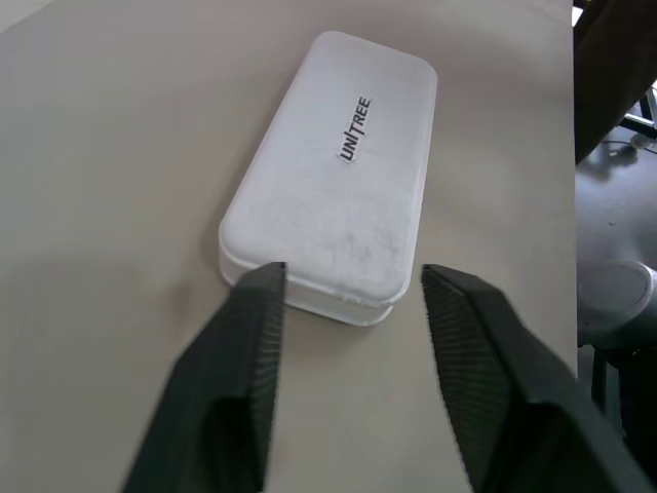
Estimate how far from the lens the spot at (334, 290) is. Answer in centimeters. approximately 16.9 cm
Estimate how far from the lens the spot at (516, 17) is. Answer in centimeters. approximately 36.7 cm
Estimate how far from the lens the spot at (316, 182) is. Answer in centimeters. approximately 19.4 cm
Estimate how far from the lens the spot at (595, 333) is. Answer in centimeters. approximately 40.6 cm
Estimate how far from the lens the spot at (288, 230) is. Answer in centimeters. approximately 17.7 cm
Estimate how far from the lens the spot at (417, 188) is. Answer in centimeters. approximately 20.4 cm
